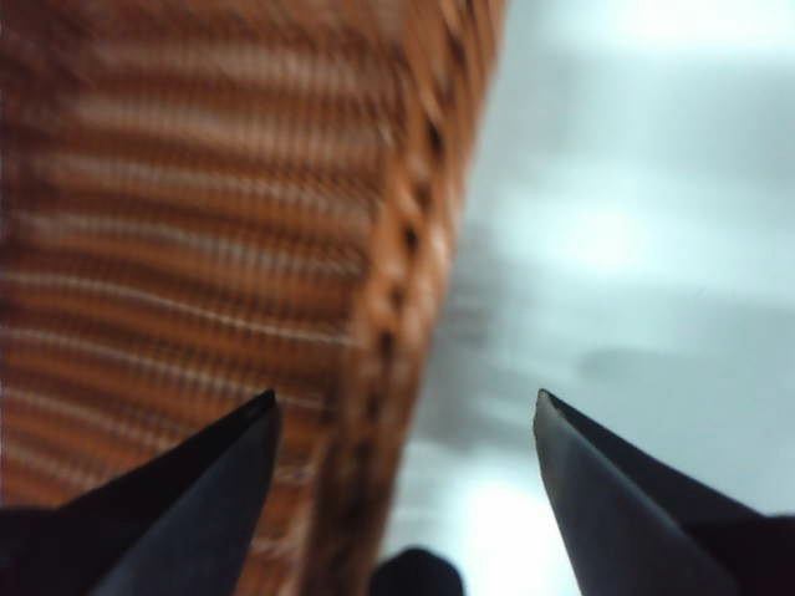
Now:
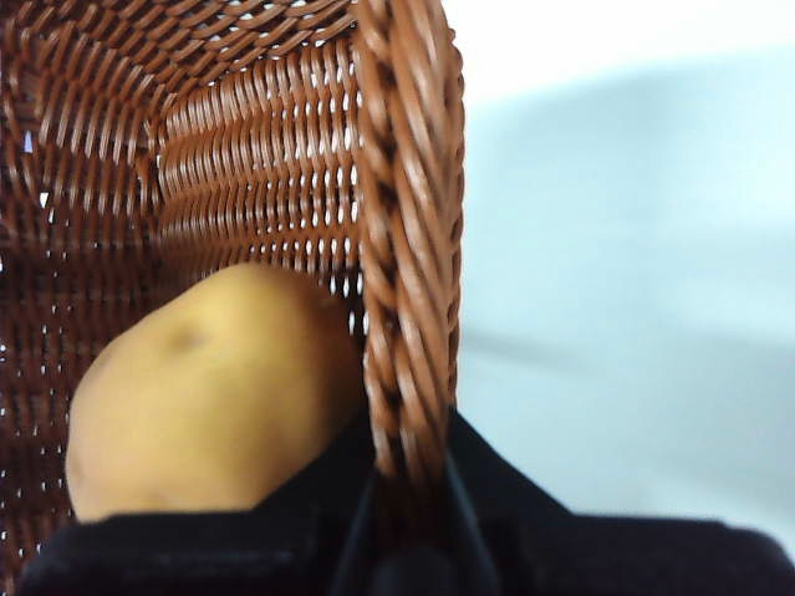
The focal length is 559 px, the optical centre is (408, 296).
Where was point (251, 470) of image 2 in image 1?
out of view
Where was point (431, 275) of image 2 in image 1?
moved
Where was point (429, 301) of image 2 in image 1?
moved
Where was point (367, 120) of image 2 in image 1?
moved
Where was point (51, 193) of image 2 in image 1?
out of view
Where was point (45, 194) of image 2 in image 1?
out of view
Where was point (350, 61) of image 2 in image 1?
out of view
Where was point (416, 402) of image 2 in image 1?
moved
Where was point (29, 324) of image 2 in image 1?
out of view
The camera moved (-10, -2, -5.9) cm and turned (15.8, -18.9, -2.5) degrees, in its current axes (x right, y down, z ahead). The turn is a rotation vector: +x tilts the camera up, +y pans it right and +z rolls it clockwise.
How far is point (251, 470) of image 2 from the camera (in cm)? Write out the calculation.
Match in image 1: out of view, so can't triangulate
Depth ≈ 12.4 cm
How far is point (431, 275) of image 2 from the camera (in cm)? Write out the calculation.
Match in image 1: it moved, so can't triangulate
Depth ≈ 9.3 cm
